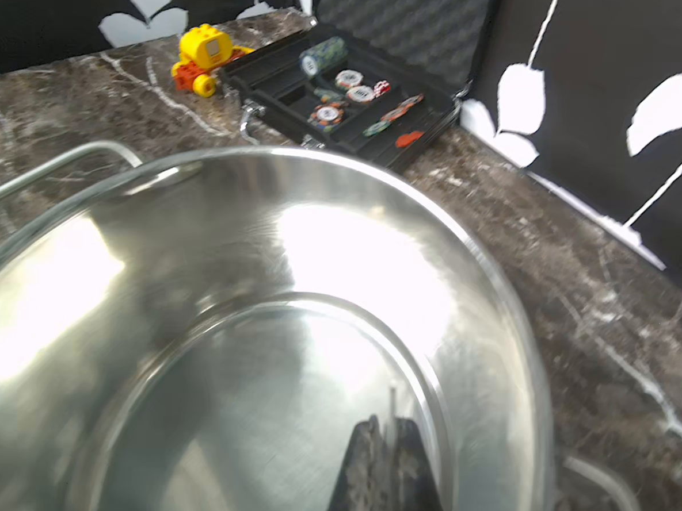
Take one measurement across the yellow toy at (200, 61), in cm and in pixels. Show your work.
Actual span ≈ 9.8 cm
Edges: (177, 86), (226, 34)
Span in the image = √((226 − 177)² + (86 − 34)²) = 71 px
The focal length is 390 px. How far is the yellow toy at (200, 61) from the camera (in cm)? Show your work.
Distance = focal length × actual span / span in the image = 390 × 9.8 / 71 = 53.8 cm
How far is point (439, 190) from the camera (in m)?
0.48
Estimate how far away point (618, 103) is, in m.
0.43
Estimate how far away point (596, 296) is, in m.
0.41
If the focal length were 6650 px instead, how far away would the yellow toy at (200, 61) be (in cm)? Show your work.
Distance = focal length × actual span / span in the image = 6650 × 9.8 / 71 = 917.9 cm
